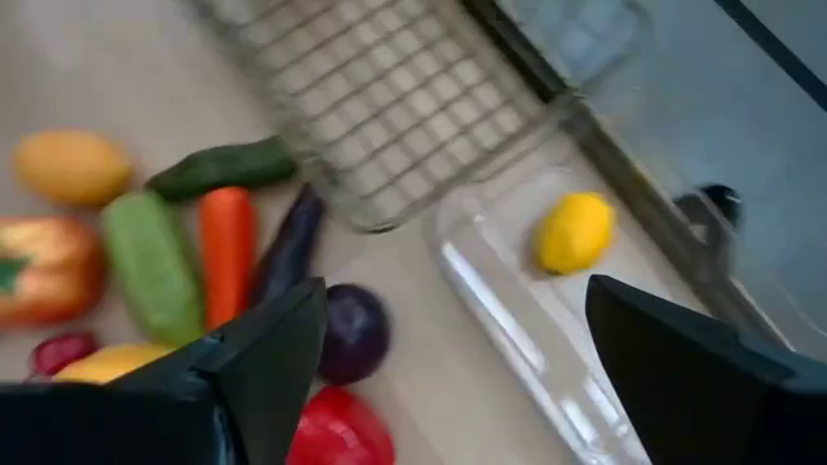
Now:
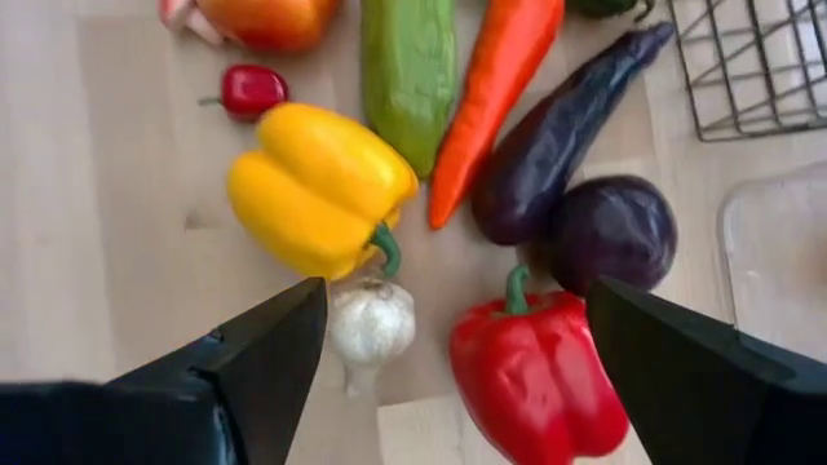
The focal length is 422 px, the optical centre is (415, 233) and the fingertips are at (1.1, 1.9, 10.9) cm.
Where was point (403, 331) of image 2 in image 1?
out of view
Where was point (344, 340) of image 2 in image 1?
out of view
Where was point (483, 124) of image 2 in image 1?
[225, 296]
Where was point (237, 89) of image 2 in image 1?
[44, 361]
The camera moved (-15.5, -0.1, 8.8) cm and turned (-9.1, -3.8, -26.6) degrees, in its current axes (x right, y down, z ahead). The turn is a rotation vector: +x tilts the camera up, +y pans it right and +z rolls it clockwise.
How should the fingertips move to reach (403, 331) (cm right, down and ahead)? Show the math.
In image 1: out of view, so can't triangulate
Depth by eye: about 21.3 cm
Right of the camera = (x - centre x) * depth / focal length = (403 - 415) * 21.3 / 422 = -0.6 cm
Down from the camera = (y - centre y) * depth / focal length = (331 - 233) * 21.3 / 422 = 4.9 cm
From the fingertips = (right, down, depth) - fingertips = (-0.6, 4.9, 21.3) - (1.1, 1.9, 10.9) = (-1.7, 3.0, 10.4) cm
Between the fingers? no
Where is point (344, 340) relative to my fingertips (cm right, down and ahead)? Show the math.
In image 1: out of view, so can't triangulate
Depth by eye: about 20.5 cm
Right of the camera = (x - centre x) * depth / focal length = (344 - 415) * 20.5 / 422 = -3.4 cm
Down from the camera = (y - centre y) * depth / focal length = (340 - 233) * 20.5 / 422 = 5.2 cm
From the fingertips = (right, down, depth) - fingertips = (-3.4, 5.2, 20.5) - (1.1, 1.9, 10.9) = (-4.5, 3.3, 9.6) cm
Between the fingers? no
